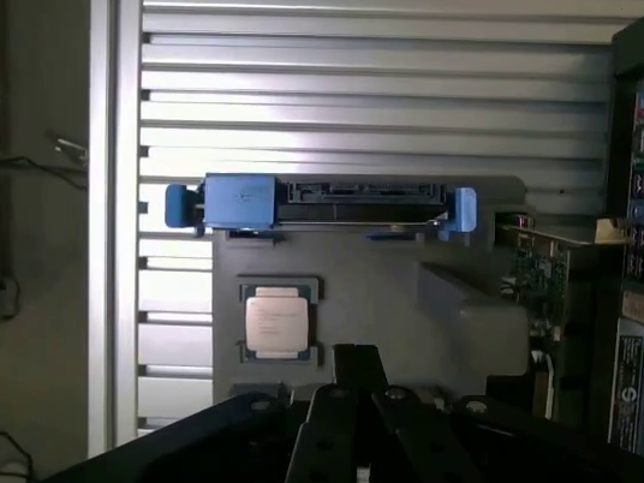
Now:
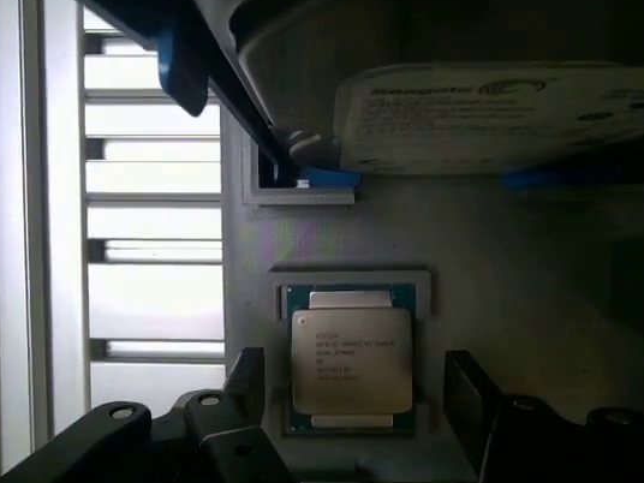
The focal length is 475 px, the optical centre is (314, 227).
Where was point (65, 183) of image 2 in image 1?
[128, 226]
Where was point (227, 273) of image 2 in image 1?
[214, 278]
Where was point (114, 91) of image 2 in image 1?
[156, 178]
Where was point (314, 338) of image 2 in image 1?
[257, 311]
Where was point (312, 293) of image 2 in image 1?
[257, 288]
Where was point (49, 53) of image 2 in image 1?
[121, 156]
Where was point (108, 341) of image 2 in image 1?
[149, 313]
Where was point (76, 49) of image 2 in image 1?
[136, 155]
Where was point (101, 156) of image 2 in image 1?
[148, 212]
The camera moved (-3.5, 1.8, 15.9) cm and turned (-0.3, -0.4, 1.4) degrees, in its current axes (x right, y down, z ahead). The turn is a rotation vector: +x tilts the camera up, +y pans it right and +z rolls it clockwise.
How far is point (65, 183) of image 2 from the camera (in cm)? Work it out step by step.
In image 1: (128, 226)
Lens distortion: small
Without the rotation = (128, 226) rotated by (0.3, 0.4, -1.4) degrees = (132, 228)
Disparity in x = 132 − 65 = 67 px
Pixels from centre = 132 − 314 = -182 px
Depth = (focal length × move right − pixels from centre × move ahead) ÷ disparity = (475 × (-3.5) − (-182) × 15.9) ÷ 67 = (-1662.5 − (-2893.8)) ÷ 67 = 1231.3 ÷ 67 = 18.4 cm
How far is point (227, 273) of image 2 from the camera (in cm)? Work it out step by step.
In image 1: (214, 278)
Lens distortion: small
Without the rotation = (214, 278) rotated by (0.3, 0.4, -1.4) degrees = (219, 278)
Disparity in x = 219 − 227 = -8 px, too small to triangulate
Depth by eye ≈ 17.9 cm
